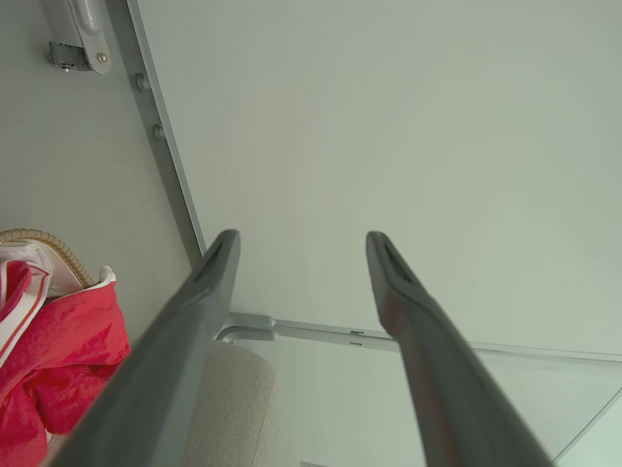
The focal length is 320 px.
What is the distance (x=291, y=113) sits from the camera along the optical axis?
0.579 metres

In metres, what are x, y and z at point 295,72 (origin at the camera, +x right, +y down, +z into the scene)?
(-0.026, -0.281, 0.536)

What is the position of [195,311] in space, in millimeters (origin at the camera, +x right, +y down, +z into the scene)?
(-28, 19, 76)

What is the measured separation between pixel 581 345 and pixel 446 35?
0.824 metres

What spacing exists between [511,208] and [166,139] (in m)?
0.744

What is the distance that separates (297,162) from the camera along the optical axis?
2.090 ft

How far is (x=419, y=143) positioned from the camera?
0.575 metres

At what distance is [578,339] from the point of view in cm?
79.5

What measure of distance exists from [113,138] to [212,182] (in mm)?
210

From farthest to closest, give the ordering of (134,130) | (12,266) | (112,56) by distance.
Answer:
(134,130) > (112,56) > (12,266)

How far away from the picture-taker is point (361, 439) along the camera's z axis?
1.285m

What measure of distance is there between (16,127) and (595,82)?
850 mm

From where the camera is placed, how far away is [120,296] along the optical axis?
24.77 inches

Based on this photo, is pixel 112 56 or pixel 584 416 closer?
pixel 112 56

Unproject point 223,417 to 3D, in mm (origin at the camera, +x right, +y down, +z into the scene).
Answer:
(-153, 323, 548)

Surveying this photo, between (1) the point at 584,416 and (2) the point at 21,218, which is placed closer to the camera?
(2) the point at 21,218

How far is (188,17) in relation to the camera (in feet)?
1.660

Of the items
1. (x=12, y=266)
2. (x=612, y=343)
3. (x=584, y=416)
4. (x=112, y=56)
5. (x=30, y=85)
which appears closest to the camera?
(x=12, y=266)

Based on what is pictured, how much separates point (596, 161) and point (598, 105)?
9.9 cm

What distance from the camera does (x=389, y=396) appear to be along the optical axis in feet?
3.530

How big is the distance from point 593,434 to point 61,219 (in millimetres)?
1545

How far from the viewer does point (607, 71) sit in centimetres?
45.6

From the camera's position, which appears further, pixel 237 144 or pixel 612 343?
pixel 612 343
